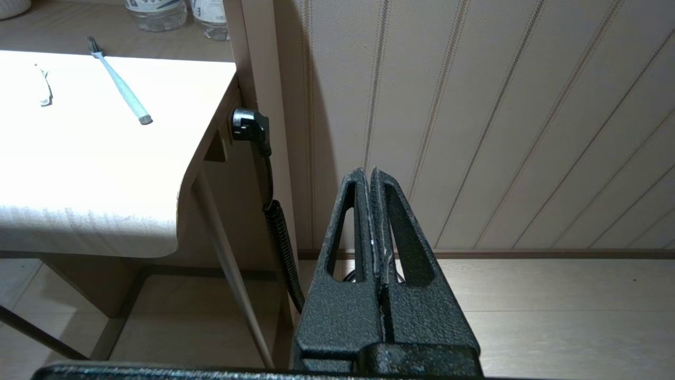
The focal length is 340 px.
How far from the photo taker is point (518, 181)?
3.065 ft

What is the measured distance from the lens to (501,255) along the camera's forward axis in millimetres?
1188

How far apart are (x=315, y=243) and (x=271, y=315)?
266 millimetres

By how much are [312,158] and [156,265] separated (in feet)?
2.302

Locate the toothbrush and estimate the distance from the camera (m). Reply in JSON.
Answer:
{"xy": [121, 82], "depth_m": 0.365}

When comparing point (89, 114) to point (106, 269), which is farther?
point (106, 269)

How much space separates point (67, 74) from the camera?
1.234ft

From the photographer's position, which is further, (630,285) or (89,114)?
(630,285)

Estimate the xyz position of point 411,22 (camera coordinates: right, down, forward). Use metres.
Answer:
(0.135, -0.298, 0.615)

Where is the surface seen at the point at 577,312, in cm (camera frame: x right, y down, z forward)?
(74.8, 38.8, 104.3)

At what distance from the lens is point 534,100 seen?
2.421 ft

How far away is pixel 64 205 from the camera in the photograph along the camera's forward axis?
26.5cm

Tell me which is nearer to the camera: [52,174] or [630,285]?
[52,174]

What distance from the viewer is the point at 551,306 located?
106.0 centimetres

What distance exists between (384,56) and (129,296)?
105.5 centimetres

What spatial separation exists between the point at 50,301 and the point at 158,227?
44.81 inches

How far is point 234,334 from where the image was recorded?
1.014 m

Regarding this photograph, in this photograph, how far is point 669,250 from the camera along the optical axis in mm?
1173
